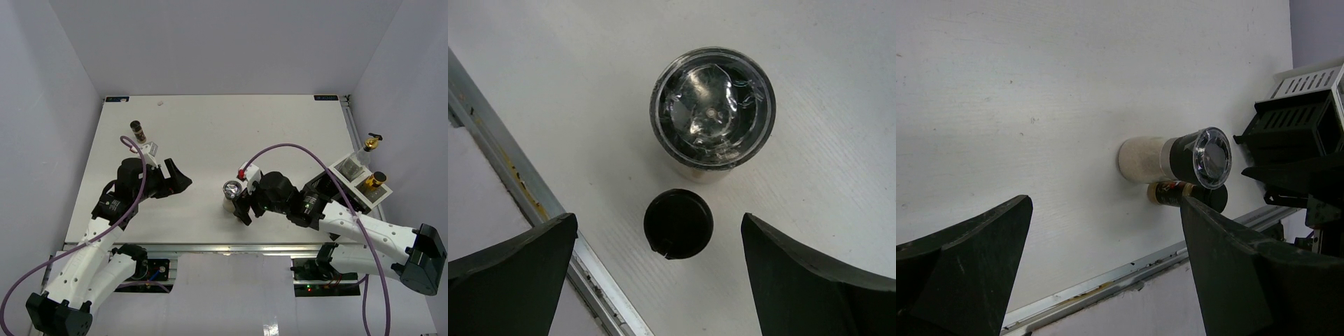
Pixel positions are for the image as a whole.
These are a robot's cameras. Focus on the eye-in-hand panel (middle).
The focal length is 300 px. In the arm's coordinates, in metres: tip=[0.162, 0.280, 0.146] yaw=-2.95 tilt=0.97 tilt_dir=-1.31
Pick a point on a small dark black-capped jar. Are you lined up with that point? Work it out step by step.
Small dark black-capped jar: pixel (678, 224)
Spot straight below the gripper: (663, 220)
Gap right in the picture: about 0.008 m
Gap up in the picture: about -0.003 m
Picture right, in the arm's axes = (cos(yaw), sin(yaw)) = (cos(-2.95), sin(-2.95)) = (-0.982, -0.190)
Picture up, in the arm's axes = (-sin(yaw), cos(yaw)) = (0.190, -0.982)
Move = gap right * picture right + gap up * picture up = 0.008 * (-0.982, -0.190) + (-0.003) * (0.190, -0.982) = (-0.008, 0.001) m
Goal = tip + move = (0.162, 0.280) + (-0.008, 0.001) = (0.154, 0.281) m
Distance to move = sqrt((-0.008)^2 + 0.001^2) = 0.008 m
Lined up (within 0.02 m)? 0.008 < 0.02, so yes
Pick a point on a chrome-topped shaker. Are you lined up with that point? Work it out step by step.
Chrome-topped shaker: pixel (712, 107)
Spot straight below the gripper: (663, 220)
Gap right in the picture: about 0.026 m
Gap up in the picture: about 0.056 m
Picture right, in the arm's axes = (cos(yaw), sin(yaw)) = (cos(-2.95), sin(-2.95)) = (-0.982, -0.190)
Picture up, in the arm's axes = (-sin(yaw), cos(yaw)) = (0.190, -0.982)
Move = gap right * picture right + gap up * picture up = 0.026 * (-0.982, -0.190) + 0.056 * (0.190, -0.982) = (-0.015, -0.060) m
Goal = tip + move = (0.162, 0.280) + (-0.015, -0.060) = (0.147, 0.220) m
Distance to move = sqrt((-0.015)^2 + (-0.060)^2) = 0.062 m
Lined up (within 0.02 m)? 0.062 >= 0.02, so no
